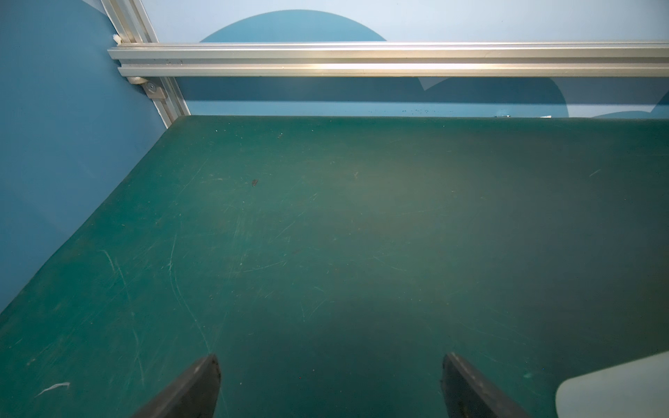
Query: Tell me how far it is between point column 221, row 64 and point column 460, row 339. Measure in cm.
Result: About 39.1 cm
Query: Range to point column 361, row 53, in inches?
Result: About 11.4 in
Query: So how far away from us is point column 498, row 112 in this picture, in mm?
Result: About 359 mm
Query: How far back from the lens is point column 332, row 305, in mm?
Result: About 182 mm
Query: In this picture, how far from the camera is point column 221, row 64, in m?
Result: About 0.311 m
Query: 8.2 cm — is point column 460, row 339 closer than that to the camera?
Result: No
